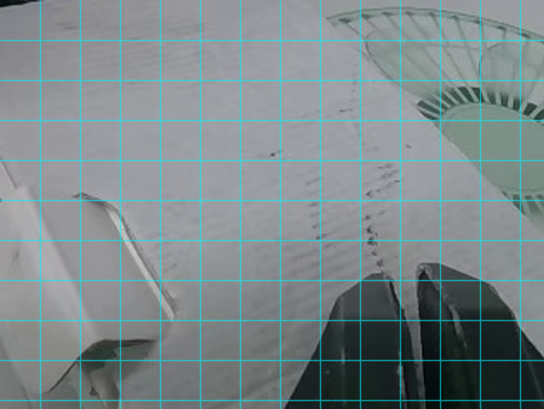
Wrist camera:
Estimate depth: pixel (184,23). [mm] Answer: 153 millimetres
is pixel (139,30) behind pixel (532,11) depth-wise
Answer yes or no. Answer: no
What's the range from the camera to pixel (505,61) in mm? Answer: 165 millimetres
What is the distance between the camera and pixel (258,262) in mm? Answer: 108 millimetres
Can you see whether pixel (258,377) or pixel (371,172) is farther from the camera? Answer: pixel (371,172)
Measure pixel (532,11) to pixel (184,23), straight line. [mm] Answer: 101 millimetres
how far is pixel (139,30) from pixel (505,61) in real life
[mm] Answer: 88 millimetres
